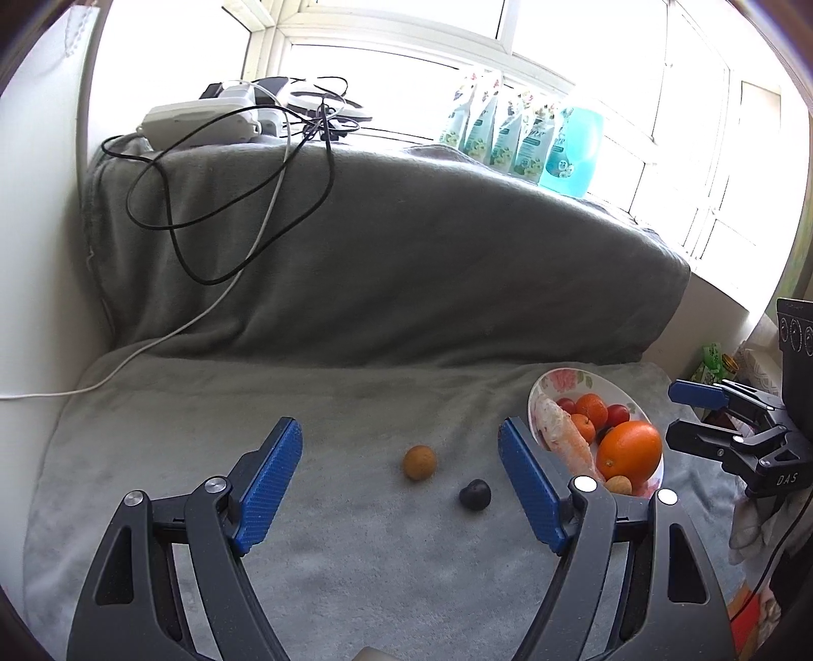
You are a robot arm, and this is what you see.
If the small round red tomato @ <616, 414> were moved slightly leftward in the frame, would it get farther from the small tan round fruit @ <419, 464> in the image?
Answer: no
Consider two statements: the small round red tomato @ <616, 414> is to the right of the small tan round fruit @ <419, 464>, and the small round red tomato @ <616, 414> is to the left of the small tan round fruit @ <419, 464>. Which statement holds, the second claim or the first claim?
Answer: the first claim
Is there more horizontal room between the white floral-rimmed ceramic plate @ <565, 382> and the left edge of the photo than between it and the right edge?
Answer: yes
